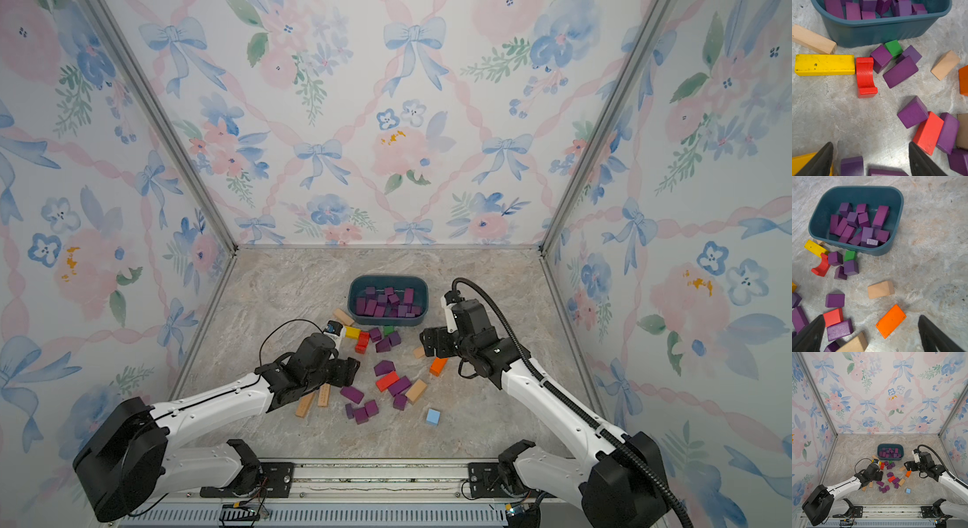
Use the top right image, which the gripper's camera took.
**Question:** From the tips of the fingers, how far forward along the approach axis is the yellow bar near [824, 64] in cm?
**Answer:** approximately 9.4 centimeters

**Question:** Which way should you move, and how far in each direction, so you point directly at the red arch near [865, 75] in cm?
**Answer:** left: 1.1 centimeters; up: 3.2 centimeters

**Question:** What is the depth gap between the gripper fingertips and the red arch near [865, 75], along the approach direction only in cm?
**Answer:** approximately 9.6 centimeters

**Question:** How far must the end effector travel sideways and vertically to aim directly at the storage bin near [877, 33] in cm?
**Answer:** right: 1.0 centimeters; up: 9.1 centimeters

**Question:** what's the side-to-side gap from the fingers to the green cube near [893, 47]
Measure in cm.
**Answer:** right: 4.2 centimeters

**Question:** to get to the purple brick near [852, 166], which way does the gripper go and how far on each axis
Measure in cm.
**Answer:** left: 2.6 centimeters; down: 5.6 centimeters; forward: 1.1 centimeters

